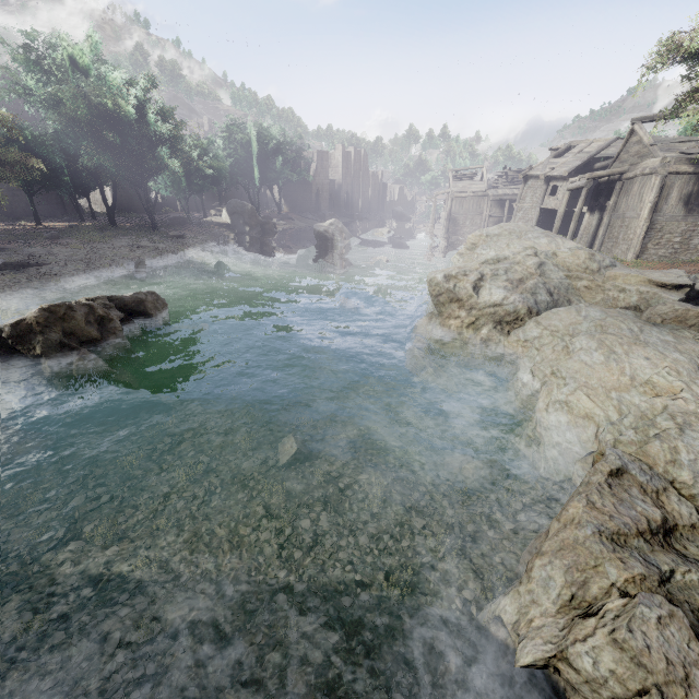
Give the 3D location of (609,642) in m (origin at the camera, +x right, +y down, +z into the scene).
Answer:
(2.29, 2.57, 3.07)

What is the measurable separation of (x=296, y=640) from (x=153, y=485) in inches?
163

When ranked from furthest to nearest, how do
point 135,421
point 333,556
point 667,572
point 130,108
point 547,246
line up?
point 130,108
point 547,246
point 135,421
point 333,556
point 667,572

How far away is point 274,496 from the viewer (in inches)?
259

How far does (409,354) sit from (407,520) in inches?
253

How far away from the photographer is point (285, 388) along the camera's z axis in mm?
10422

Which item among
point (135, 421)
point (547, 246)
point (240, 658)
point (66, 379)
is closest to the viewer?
point (240, 658)

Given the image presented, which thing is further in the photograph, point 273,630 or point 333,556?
point 333,556

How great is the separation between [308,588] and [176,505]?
2.98m

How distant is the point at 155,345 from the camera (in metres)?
13.0

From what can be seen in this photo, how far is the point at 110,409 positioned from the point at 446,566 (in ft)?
29.7

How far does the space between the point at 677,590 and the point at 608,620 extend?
1190mm

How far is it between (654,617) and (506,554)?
2.48 metres

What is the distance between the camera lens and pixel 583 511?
165 inches

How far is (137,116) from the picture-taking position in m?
24.1

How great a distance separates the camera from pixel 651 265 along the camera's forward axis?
19359 millimetres

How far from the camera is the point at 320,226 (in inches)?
1425

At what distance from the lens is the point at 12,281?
15.3 meters

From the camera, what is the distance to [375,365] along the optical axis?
42.7ft

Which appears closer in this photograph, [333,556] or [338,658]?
[338,658]

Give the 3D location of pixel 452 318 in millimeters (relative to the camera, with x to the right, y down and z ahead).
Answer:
(3654, -1102, 12375)

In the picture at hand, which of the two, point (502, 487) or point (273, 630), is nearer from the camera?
point (273, 630)

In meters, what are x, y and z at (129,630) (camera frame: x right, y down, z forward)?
(-2.82, 3.60, 4.47)
